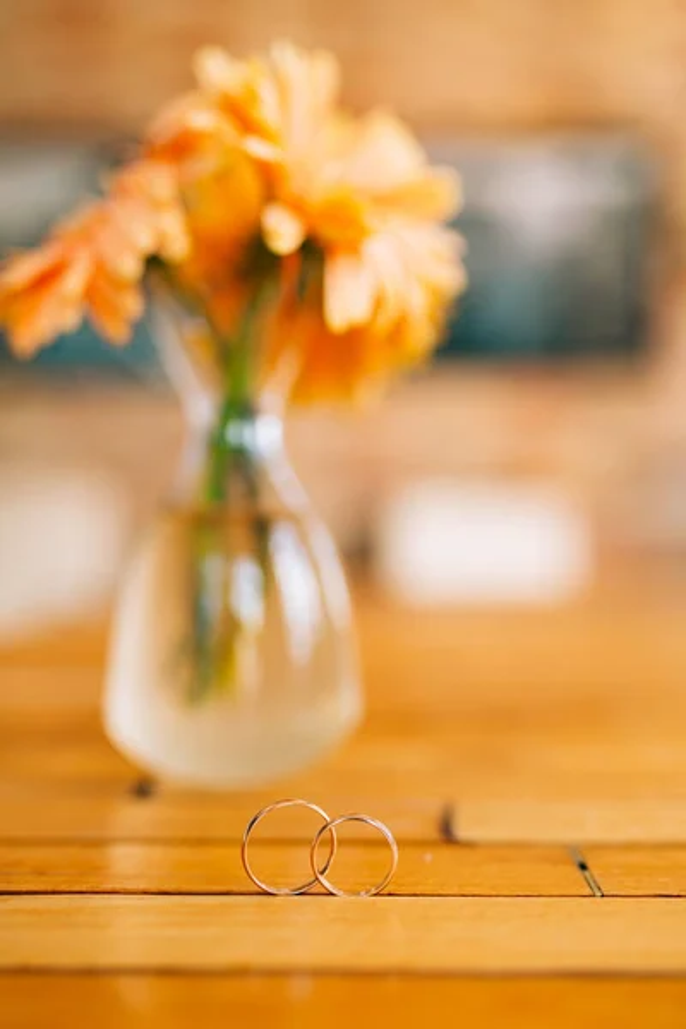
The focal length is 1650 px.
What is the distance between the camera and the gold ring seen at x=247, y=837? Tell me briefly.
Close to 385 millimeters.
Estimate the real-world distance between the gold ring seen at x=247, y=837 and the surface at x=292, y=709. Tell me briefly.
About 54 millimeters, straight-line.
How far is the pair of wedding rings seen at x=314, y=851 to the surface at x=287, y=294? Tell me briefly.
~150 millimeters
